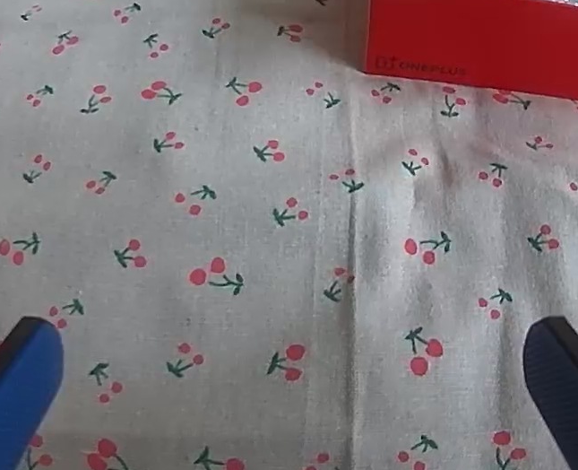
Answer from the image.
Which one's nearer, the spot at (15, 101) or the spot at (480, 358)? spot at (480, 358)
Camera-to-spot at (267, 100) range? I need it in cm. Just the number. 22.3
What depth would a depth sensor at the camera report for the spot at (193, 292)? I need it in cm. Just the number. 19.2
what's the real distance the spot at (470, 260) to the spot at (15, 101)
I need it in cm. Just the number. 20.9
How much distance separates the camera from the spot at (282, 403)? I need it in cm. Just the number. 17.3
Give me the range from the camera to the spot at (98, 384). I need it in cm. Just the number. 17.8
